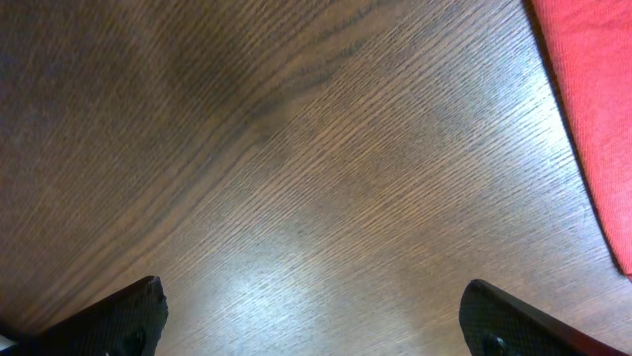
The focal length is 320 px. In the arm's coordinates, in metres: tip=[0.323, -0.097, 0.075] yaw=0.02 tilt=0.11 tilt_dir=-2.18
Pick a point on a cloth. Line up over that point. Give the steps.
Cloth: at (587, 25)
Where the gripper would land: (324, 163)
Offset right in the picture: about 0.101 m
Offset up in the picture: about 0.068 m
Picture right, in the arm's axes = (cos(yaw), sin(yaw)) = (cos(0.02), sin(0.02)) = (1.000, 0.020)
Picture up, in the arm's axes = (-sin(yaw), cos(yaw)) = (-0.020, 1.000)
Move = offset right * picture right + offset up * picture up = 0.101 * (1.000, 0.020) + 0.068 * (-0.020, 1.000) = (0.100, 0.070) m
Goal = tip + move = (0.323, -0.097) + (0.100, 0.070) = (0.423, -0.027) m
Length of the move = sqrt(0.100^2 + 0.070^2) = 0.122 m
Lined up before moving (within 0.02 m)? 0.122 >= 0.02, so no
